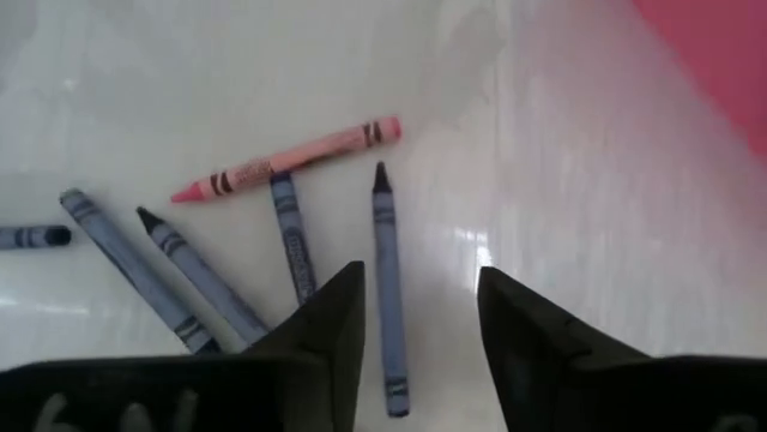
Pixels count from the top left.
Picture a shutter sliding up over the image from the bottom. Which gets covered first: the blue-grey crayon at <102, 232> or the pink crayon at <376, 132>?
the blue-grey crayon

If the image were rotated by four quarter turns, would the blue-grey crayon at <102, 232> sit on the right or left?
left

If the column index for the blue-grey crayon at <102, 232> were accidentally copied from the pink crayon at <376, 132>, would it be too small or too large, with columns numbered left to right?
too large

